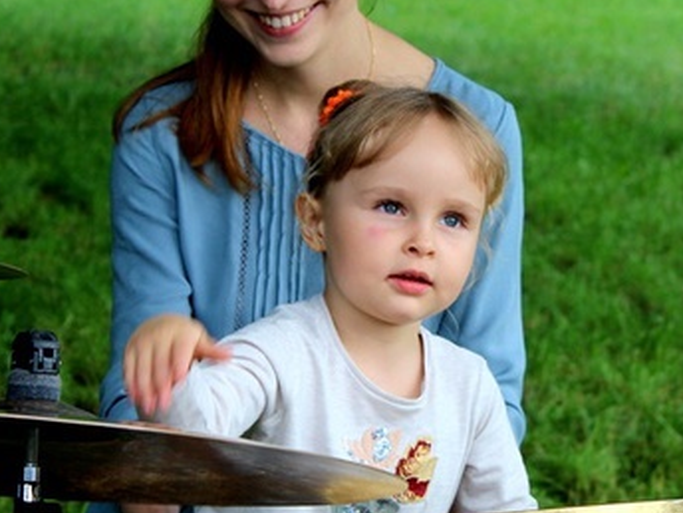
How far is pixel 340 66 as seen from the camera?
3609mm

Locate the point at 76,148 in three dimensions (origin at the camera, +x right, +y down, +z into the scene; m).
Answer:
(-0.94, -0.38, 7.72)

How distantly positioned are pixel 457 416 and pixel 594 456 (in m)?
2.65

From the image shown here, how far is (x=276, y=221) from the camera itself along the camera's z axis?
3562 mm

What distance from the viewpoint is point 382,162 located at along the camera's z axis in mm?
3099

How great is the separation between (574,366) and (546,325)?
32 centimetres

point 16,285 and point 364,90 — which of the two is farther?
point 16,285

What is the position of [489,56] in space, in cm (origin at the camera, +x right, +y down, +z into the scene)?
(71, -96, 1051)

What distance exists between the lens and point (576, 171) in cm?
813

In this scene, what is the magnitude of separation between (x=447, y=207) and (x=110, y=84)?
5892 mm

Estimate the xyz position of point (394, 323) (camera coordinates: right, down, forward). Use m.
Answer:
(0.08, 0.10, 3.17)

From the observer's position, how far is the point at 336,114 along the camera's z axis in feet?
10.5

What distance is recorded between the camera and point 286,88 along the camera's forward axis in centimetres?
363

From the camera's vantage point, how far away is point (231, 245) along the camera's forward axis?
357cm

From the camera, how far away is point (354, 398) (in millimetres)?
3161

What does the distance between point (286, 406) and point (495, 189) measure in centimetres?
46

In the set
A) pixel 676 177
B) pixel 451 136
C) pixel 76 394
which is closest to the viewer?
pixel 451 136

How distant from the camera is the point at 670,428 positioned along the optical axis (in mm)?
6070

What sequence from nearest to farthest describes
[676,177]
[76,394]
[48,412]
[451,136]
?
[48,412] → [451,136] → [76,394] → [676,177]

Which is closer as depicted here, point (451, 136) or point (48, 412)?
point (48, 412)

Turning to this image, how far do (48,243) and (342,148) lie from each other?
388cm

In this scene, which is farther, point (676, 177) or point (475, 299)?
point (676, 177)

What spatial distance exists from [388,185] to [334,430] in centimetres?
36
